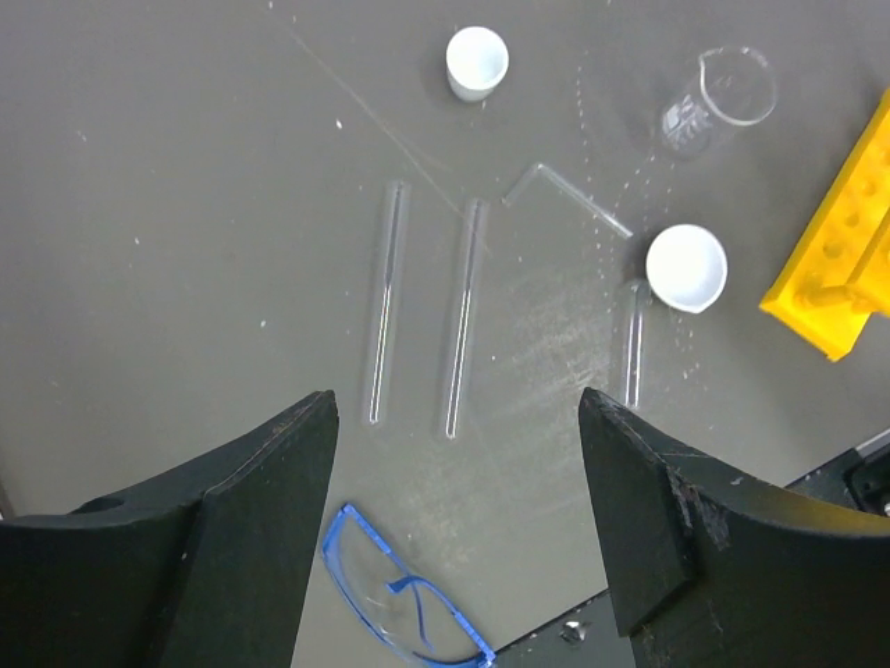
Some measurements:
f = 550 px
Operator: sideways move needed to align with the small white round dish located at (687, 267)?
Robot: 7.0 in to the right
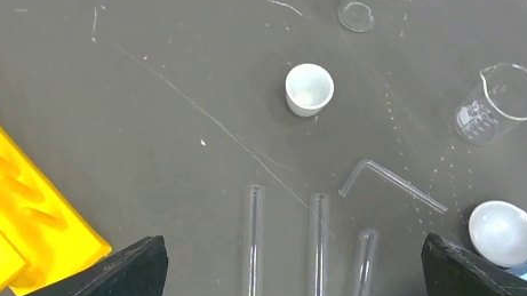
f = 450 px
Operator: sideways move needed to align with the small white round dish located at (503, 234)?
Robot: 7.8 in to the right
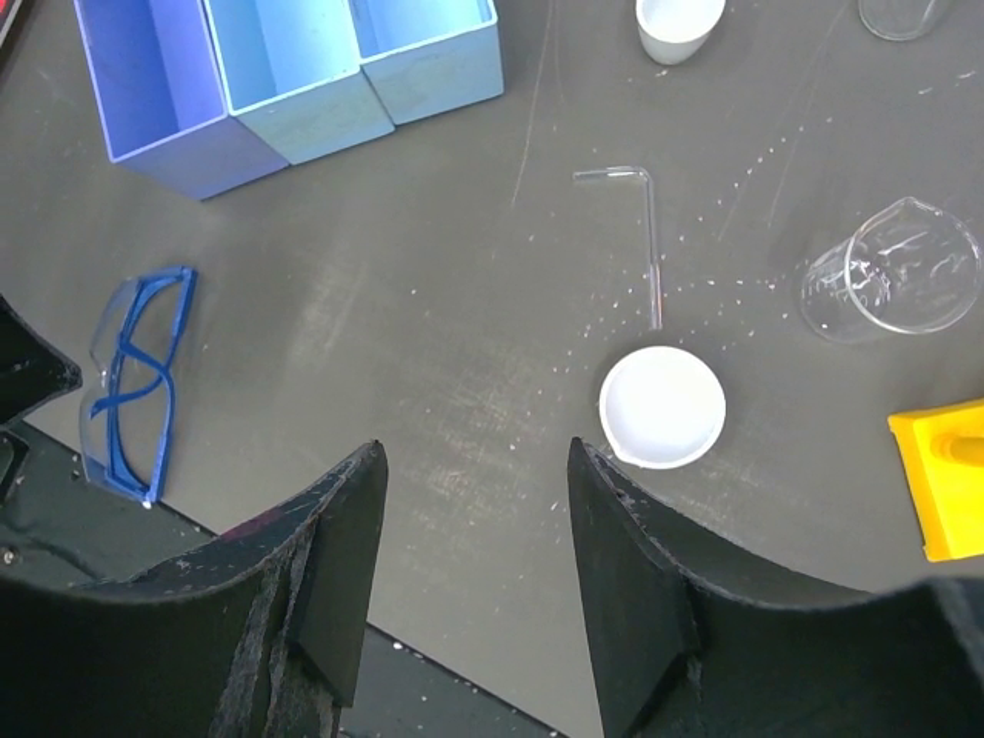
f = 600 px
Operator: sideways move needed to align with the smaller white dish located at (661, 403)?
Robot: 3.8 in to the right
